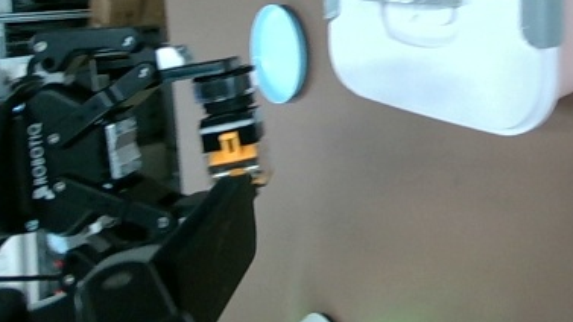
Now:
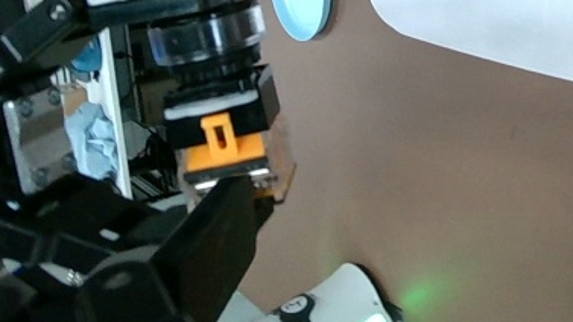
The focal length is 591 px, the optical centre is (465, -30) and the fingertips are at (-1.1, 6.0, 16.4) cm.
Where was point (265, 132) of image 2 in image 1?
[256, 143]
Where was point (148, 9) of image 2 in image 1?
[193, 71]
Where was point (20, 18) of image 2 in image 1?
[122, 76]
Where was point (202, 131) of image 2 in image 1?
[219, 142]
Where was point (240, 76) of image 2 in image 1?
[243, 110]
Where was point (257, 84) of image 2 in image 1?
[252, 116]
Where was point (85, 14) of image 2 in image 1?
[158, 74]
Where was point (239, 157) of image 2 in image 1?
[241, 157]
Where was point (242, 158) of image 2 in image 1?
[243, 158]
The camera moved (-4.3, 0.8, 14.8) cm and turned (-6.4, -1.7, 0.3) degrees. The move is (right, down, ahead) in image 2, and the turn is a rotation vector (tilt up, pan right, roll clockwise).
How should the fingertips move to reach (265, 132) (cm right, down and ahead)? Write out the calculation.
Match in image 1: (256, 143)
Lens distortion: small
With the camera's turn undone = (256, 143) rotated by (6.4, 1.7, -0.3) degrees = (281, 73)
Parallax in y = 73 - 132 = -59 px
Pixels from centre = 73 - (-30) = 103 px
Depth = (focal length * move down - pixels from centre * move ahead) / parallax = (591 * 0.8 - 103 * 14.8) / (-59) = (472.8 - 1524.4) / (-59) = -1051.6 / (-59) = 17.8 cm
Right of the camera = (x - centre x) * depth / focal length = (265 - 465) * 17.8 / 591 = -6.0 cm
Down from the camera = (y - centre y) * depth / focal length = (132 - (-30)) * 17.8 / 591 = 4.9 cm
From the fingertips = (right, down, depth) - fingertips = (-6.0, 4.9, 17.8) - (-1.1, 6.0, 16.4) = (-4.9, -1.1, 1.4) cm
Between the fingers? no
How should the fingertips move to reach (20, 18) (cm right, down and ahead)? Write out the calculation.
Match in image 1: (122, 76)
Lens distortion: small
With the camera's turn undone = (122, 76) rotated by (6.4, 1.7, -0.3) degrees = (150, 9)
Parallax in x = 150 - 20 = 130 px
Pixels from centre = 150 - 465 = -315 px
Depth = (focal length * move right - pixels from centre * move ahead) / parallax = (591 * (-4.3) - (-315) * 14.8) / 130 = (-2541.3 - (-4662)) / 130 = 2120.7 / 130 = 16.3 cm
Right of the camera ≈ -12.5 cm
Down from the camera ≈ 1.4 cm
From the fingertips = (right, down, depth) - fingertips = (-12.5, 1.4, 16.3) - (-1.1, 6.0, 16.4) = (-11.4, -4.6, -0.1) cm
Between the fingers? no
